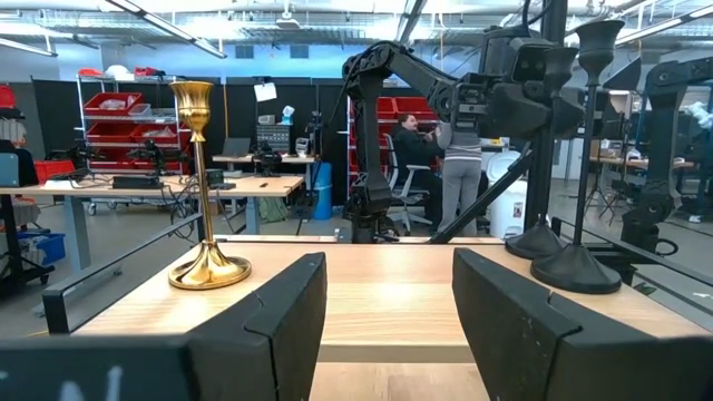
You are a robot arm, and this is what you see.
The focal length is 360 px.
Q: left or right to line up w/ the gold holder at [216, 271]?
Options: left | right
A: left
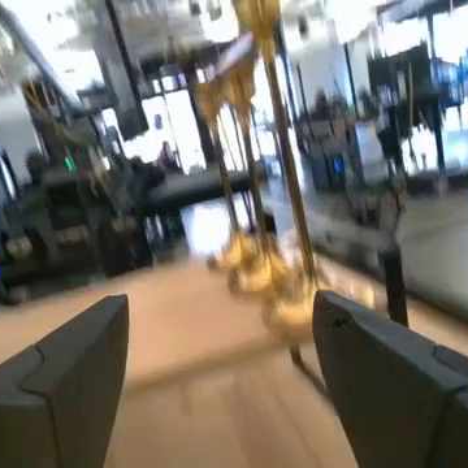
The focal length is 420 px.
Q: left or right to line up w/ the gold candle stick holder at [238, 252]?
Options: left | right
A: right
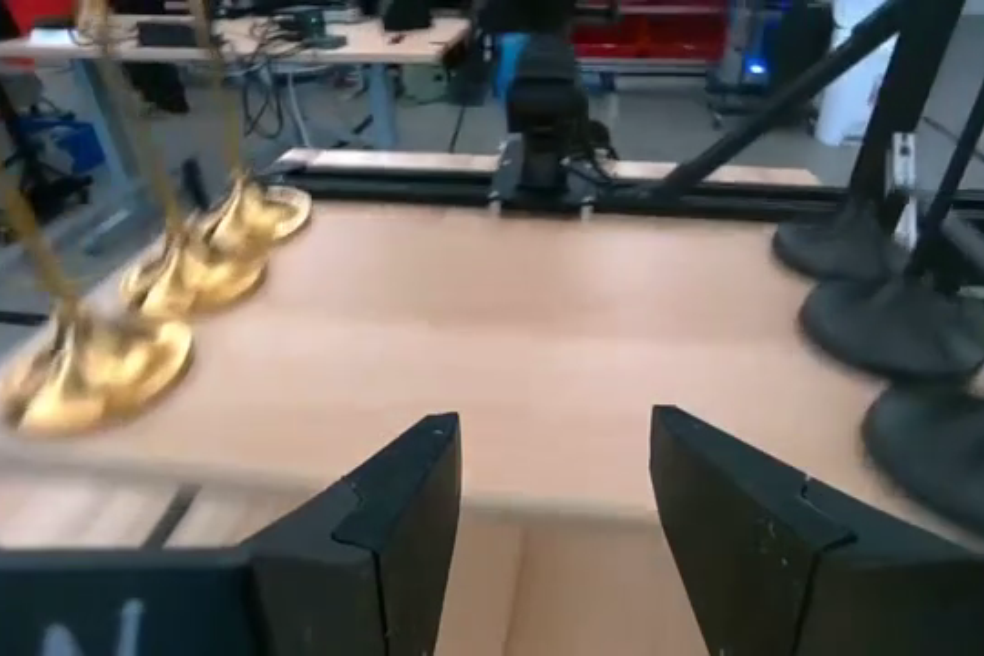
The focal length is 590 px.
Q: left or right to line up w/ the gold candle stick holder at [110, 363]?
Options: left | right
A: left
